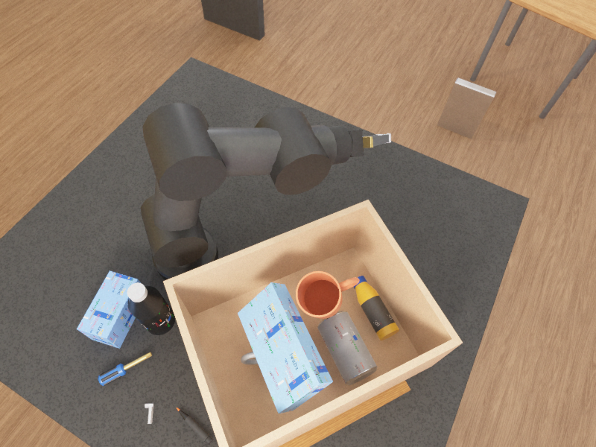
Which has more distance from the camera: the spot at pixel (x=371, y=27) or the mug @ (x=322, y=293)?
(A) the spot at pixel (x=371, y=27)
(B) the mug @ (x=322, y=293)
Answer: (A) the spot at pixel (x=371, y=27)
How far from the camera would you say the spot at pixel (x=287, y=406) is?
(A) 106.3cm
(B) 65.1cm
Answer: (B) 65.1cm
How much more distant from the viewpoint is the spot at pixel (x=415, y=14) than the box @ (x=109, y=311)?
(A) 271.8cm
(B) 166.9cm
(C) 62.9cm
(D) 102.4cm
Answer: (B) 166.9cm
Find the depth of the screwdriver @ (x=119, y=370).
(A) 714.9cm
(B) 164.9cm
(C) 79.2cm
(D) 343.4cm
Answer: (C) 79.2cm
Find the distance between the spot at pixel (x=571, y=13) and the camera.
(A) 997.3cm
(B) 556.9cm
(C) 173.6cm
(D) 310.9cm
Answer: (C) 173.6cm
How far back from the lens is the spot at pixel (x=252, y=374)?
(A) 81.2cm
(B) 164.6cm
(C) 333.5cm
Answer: (A) 81.2cm
